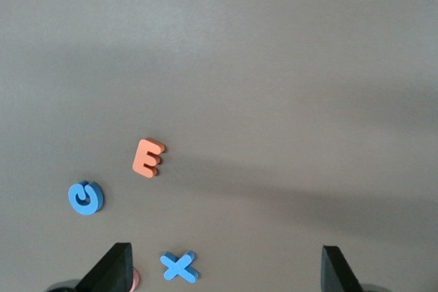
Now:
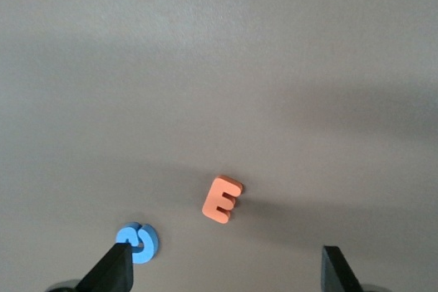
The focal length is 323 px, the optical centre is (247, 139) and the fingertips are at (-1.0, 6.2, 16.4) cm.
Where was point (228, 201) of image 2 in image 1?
[152, 159]
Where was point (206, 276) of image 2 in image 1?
[141, 224]
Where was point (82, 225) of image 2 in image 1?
[42, 184]
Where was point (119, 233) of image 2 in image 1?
[70, 189]
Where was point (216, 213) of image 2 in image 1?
[143, 169]
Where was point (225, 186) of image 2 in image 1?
[149, 146]
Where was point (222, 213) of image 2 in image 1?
[148, 169]
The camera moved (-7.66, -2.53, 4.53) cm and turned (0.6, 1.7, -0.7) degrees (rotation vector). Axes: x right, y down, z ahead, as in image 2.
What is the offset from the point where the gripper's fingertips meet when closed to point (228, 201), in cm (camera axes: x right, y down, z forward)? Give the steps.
In image 1: (152, 159)
Lens distortion: small
With the camera's turn undone = (152, 159) rotated by (-0.6, -1.7, 0.7) degrees = (141, 161)
Parallax in x = 141 - 228 = -87 px
Pixels from centre = 141 - 247 = -106 px
Depth = (focal length * move right - pixels from centre * move ahead) / parallax = (323 * (-7.66) - (-106) * 4.53) / (-87) = (-2474.18 - (-480.18)) / (-87) = -1994 / (-87) = 22.9 cm
Right of the camera = (x - centre x) * depth / focal length = (228 - 247) * 22.9 / 323 = -1.3 cm
Down from the camera = (y - centre y) * depth / focal length = (201 - 139) * 22.9 / 323 = 4.4 cm
From the fingertips = (right, down, depth) - fingertips = (-1.3, 4.4, 22.9) - (-1.0, 6.2, 16.4) = (-0.3, -1.8, 6.5) cm
Between the fingers? no
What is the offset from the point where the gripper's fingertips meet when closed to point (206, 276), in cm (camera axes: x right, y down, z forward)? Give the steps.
In image 1: (141, 224)
Lens distortion: small
With the camera's turn undone = (141, 224) rotated by (-0.6, -1.7, 0.7) degrees = (129, 227)
Parallax in x = 129 - 206 = -77 px
Pixels from centre = 129 - 247 = -118 px
Depth = (focal length * move right - pixels from centre * move ahead) / parallax = (323 * (-7.66) - (-118) * 4.53) / (-77) = (-2474.18 - (-534.54)) / (-77) = -1939.64 / (-77) = 25.2 cm
Right of the camera = (x - centre x) * depth / focal length = (206 - 247) * 25.2 / 323 = -3.2 cm
Down from the camera = (y - centre y) * depth / focal length = (276 - 139) * 25.2 / 323 = 10.7 cm
From the fingertips = (right, down, depth) - fingertips = (-3.2, 10.7, 25.2) - (-1.0, 6.2, 16.4) = (-2.2, 4.5, 8.8) cm
Between the fingers? no
